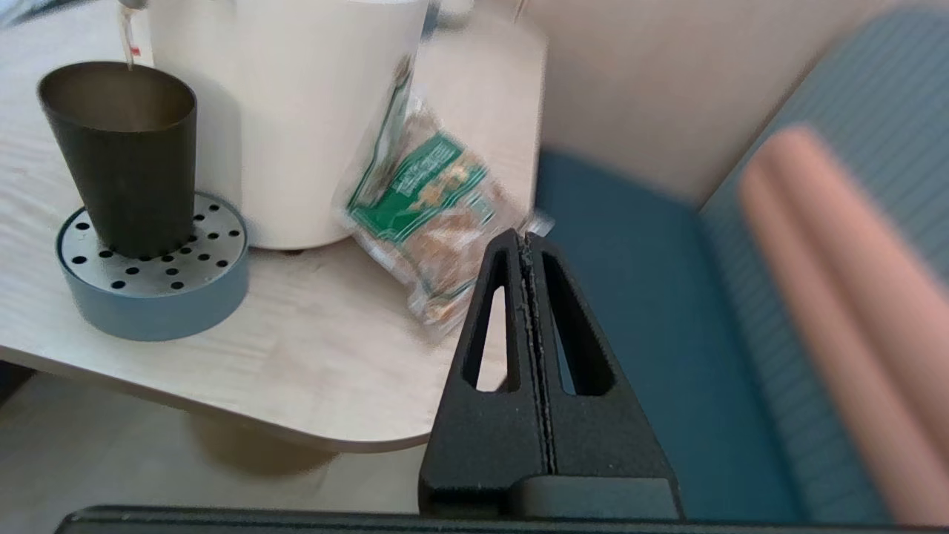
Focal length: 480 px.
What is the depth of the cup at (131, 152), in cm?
28.3
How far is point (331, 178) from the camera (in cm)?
38.1
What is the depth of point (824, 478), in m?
0.754
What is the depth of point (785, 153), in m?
1.045
